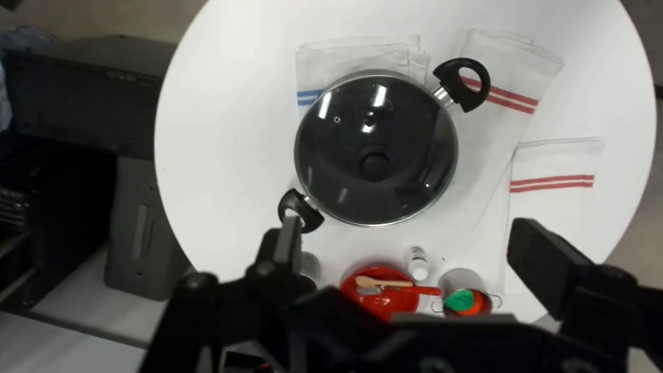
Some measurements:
For my lab report, what is the width of the lid, in meters? 0.242 m
I want to know how far the lid is from the camera. (in meters) 0.597 m
